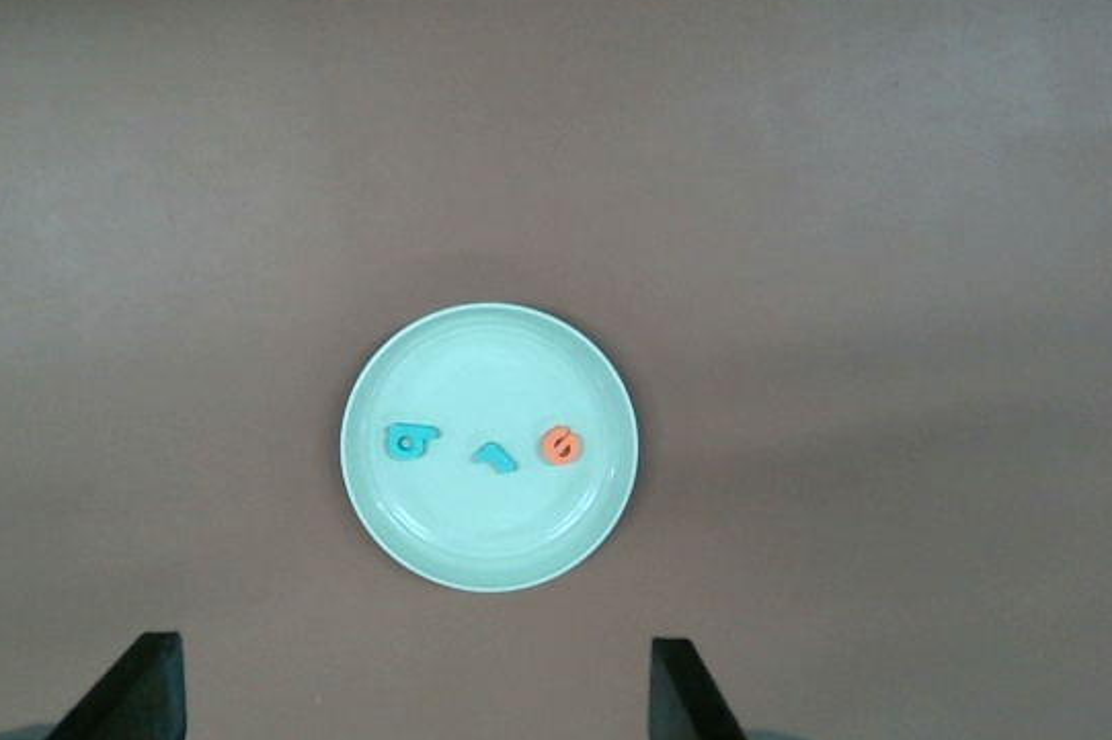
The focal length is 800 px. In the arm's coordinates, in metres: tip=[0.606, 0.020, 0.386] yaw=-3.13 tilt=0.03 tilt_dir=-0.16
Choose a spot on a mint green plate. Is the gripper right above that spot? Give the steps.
Mint green plate: pixel (501, 374)
Going straight down, the gripper lands at: (472, 390)
Gap right in the image ≈ 0.021 m
Gap up in the image ≈ 0.011 m
Image right, in the arm's axes = (cos(yaw), sin(yaw)) = (cos(-3.13), sin(-3.13)) = (-1.000, -0.012)
Image up, in the arm's axes = (-sin(yaw), cos(yaw)) = (0.012, -1.000)
Move = gap right × image right + gap up × image up = 0.021 × (-1.000, -0.012) + 0.011 × (0.012, -1.000) = (-0.021, -0.011) m
Target = tip + move = (0.606, 0.020) + (-0.021, -0.011) = (0.585, 0.009) m
Distance to move = √((-0.021)² + (-0.011)²) = 0.024 m
Lined up (within 0.02 m)? 0.024 ≥ 0.02, so no
